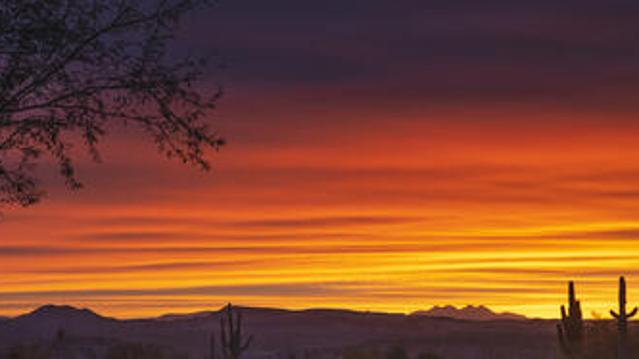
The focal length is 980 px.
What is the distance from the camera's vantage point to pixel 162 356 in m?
51.4

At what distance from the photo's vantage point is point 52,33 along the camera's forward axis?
11.9 meters

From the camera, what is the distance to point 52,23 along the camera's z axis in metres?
11.9

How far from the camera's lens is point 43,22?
11865mm

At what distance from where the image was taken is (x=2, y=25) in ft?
38.4

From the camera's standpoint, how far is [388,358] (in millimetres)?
53662

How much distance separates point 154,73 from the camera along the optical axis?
40.9 feet
